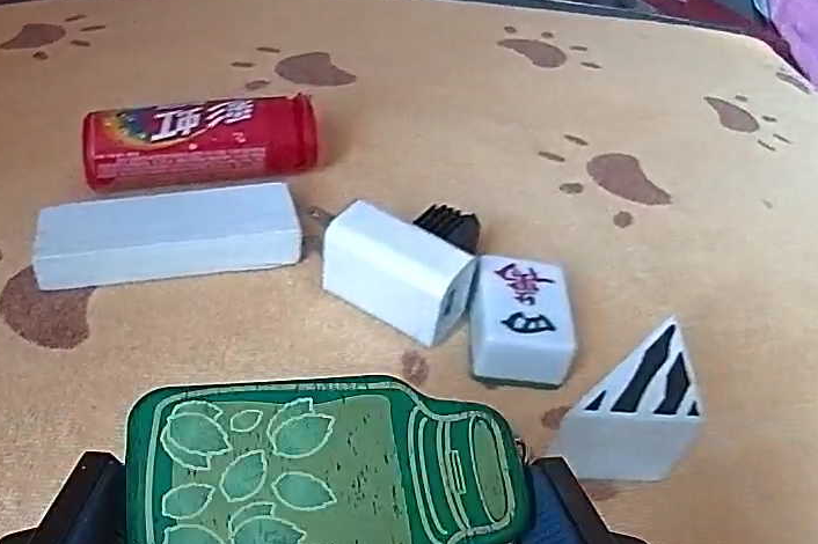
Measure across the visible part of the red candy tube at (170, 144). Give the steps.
Physical span ≈ 8.9 cm
Opposite edges: (83, 152), (316, 132)
Apparent span = √((316 − 83)² + (152 − 132)²) = 234 px
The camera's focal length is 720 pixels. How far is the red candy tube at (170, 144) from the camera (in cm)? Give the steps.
Distance from the camera = focal length × physical span / apparent span = 720 × 8.9 / 234 = 27.4 cm
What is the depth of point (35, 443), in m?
0.185
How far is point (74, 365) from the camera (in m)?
0.207
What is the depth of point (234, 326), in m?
0.224
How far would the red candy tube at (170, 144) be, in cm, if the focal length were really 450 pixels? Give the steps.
Distance from the camera = focal length × physical span / apparent span = 450 × 8.9 / 234 = 17.1 cm
